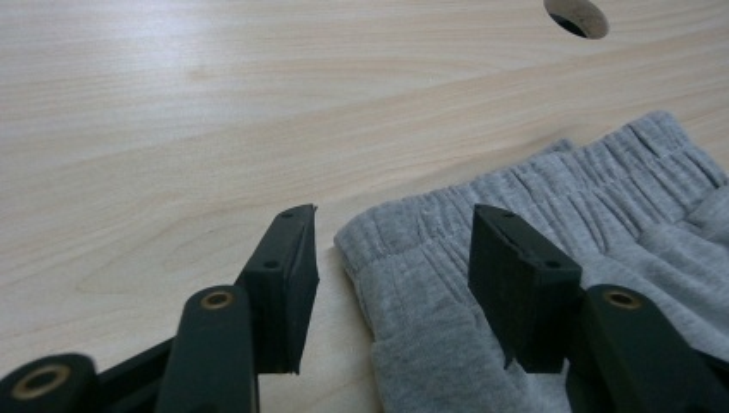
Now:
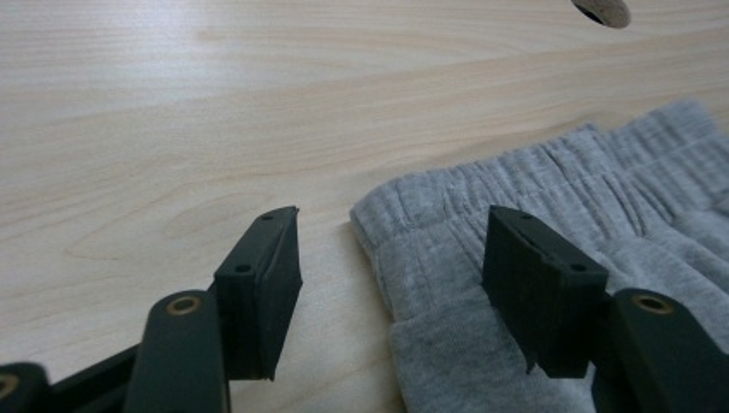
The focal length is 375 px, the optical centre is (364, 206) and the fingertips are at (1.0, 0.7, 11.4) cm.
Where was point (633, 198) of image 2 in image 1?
[597, 217]
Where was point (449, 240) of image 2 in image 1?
[422, 264]
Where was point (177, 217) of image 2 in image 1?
[176, 250]
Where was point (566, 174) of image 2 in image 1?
[534, 196]
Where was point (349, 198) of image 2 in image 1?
[335, 224]
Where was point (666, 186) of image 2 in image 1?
[637, 200]
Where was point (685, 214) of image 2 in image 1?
[651, 228]
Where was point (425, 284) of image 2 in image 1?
[400, 306]
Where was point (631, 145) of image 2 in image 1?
[604, 160]
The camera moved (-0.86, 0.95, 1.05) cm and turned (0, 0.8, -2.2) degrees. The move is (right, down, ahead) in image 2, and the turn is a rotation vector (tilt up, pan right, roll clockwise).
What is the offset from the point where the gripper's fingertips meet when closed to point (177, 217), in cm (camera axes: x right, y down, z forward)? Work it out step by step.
Match in image 1: (176, 250)
Lens distortion: small
Without the rotation = (176, 250) rotated by (0, -0.8, 2.2) degrees = (168, 243)
Disparity in y = 243 − 217 = 26 px
Pixels from centre = 243 − 206 = 37 px
Depth = (focal length × move down − pixels from centre × move ahead) / disparity = (375 × 0.95 − 37 × 1.05) / 26 = (356.25 − 38.85) / 26 = 317.4 / 26 = 12.2 cm
Right of the camera = (x − centre x) × depth / focal length = (177 − 364) × 12.2 / 375 = -6.1 cm
Down from the camera = (y − centre y) × depth / focal length = (217 − 206) × 12.2 / 375 = 0.4 cm
From the fingertips = (right, down, depth) − fingertips = (-6.1, 0.4, 12.2) − (1.0, 0.7, 11.4) = (-7.1, -0.3, 0.8) cm
Between the fingers? no
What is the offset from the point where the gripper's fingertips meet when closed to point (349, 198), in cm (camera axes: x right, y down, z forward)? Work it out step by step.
Match in image 1: (335, 224)
Lens distortion: small
Without the rotation = (335, 224) rotated by (0, -0.8, 2.2) degrees = (329, 223)
Disparity in y = 223 − 198 = 25 px
Pixels from centre = 223 − 206 = 17 px
Depth = (focal length × move down − pixels from centre × move ahead) / disparity = (375 × 0.95 − 17 × 1.05) / 25 = (356.25 − 17.85) / 25 = 338.4 / 25 = 13.5 cm
Right of the camera = (x − centre x) × depth / focal length = (349 − 364) × 13.5 / 375 = -0.5 cm
Down from the camera = (y − centre y) × depth / focal length = (198 − 206) × 13.5 / 375 = -0.3 cm
From the fingertips = (right, down, depth) − fingertips = (-0.5, -0.3, 13.5) − (1.0, 0.7, 11.4) = (-1.5, -1.0, 2.1) cm
Between the fingers? no
